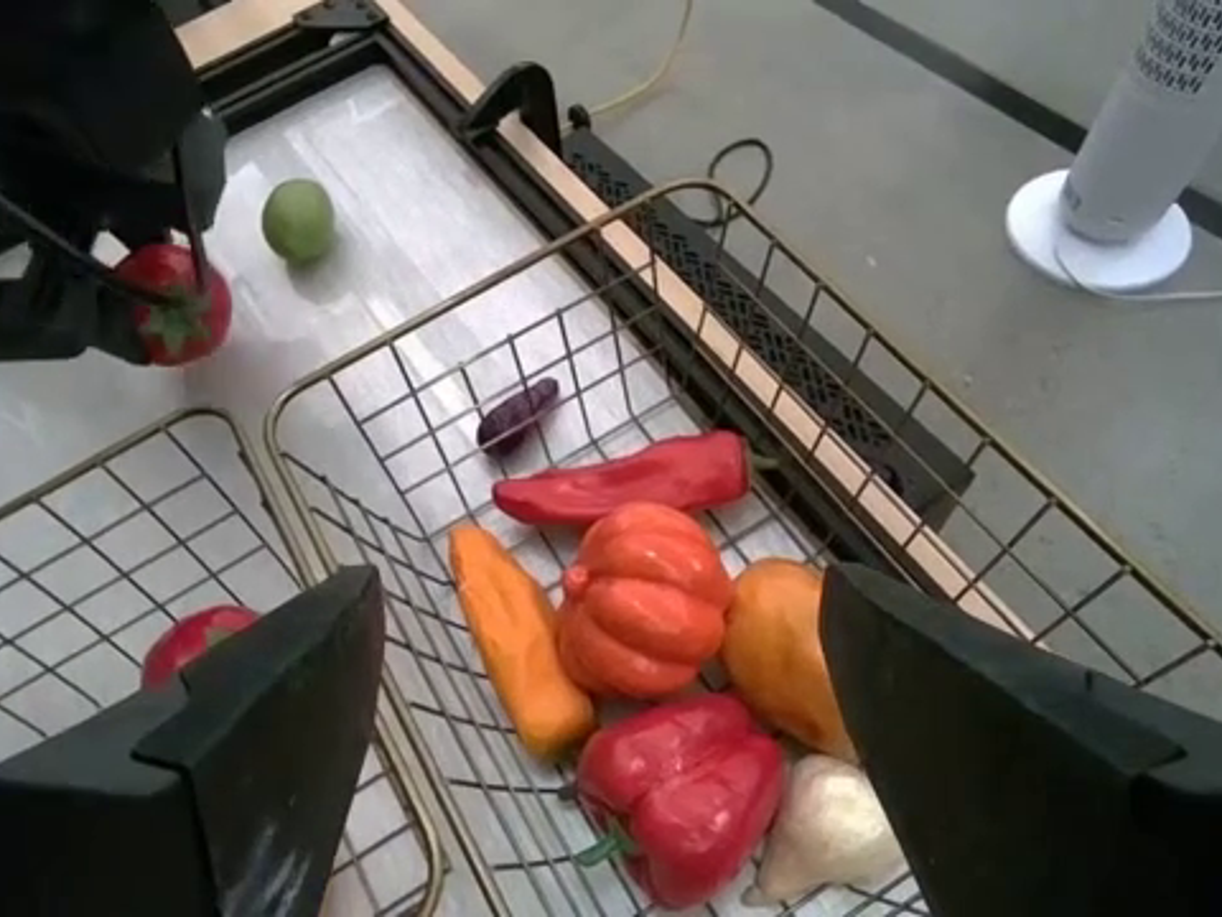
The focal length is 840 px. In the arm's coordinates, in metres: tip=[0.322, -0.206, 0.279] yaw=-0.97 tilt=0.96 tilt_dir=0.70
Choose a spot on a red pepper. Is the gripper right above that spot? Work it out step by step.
Red pepper: pixel (683, 762)
Where the gripper would land: (644, 878)
Error right in the picture ≈ 0.017 m
Error up in the picture ≈ 0.036 m
Picture right, in the arm's axes = (cos(yaw), sin(yaw)) = (cos(-0.97), sin(-0.97)) = (0.565, -0.825)
Picture up, in the arm's axes = (-sin(yaw), cos(yaw)) = (0.825, 0.565)
Move = error right * picture right + error up * picture up = 0.017 * (0.565, -0.825) + 0.036 * (0.825, 0.565) = (0.039, 0.006) m
Target = tip + move = (0.322, -0.206) + (0.039, 0.006) = (0.361, -0.200) m
Length of the move = sqrt(0.039^2 + 0.006^2) = 0.039 m
Lined up (within 0.02 m)? 0.039 >= 0.02, so no
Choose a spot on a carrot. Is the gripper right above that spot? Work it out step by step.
Carrot: pixel (502, 599)
Where the gripper would land: (644, 878)
Error right in the picture ≈ -0.056 m
Error up in the picture ≈ 0.117 m
Picture right, in the arm's axes = (cos(yaw), sin(yaw)) = (cos(-0.97), sin(-0.97)) = (0.565, -0.825)
Picture up, in the arm's axes = (-sin(yaw), cos(yaw)) = (0.825, 0.565)
Move = error right * picture right + error up * picture up = -0.056 * (0.565, -0.825) + 0.117 * (0.825, 0.565) = (0.065, 0.112) m
Target = tip + move = (0.322, -0.206) + (0.065, 0.112) = (0.387, -0.094) m
Length of the move = sqrt(0.065^2 + 0.112^2) = 0.129 m
Lined up (within 0.02 m)? 0.129 >= 0.02, so no
